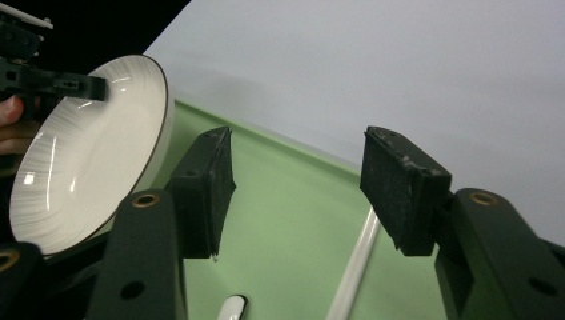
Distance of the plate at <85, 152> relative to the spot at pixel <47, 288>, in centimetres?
28 centimetres.
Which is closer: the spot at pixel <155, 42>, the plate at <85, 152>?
The plate at <85, 152>.
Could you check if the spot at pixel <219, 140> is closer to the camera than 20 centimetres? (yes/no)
Yes.
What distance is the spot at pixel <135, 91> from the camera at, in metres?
0.29 metres.
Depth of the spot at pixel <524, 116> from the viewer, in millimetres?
162 millimetres.
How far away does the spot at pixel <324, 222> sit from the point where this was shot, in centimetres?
18 centimetres.
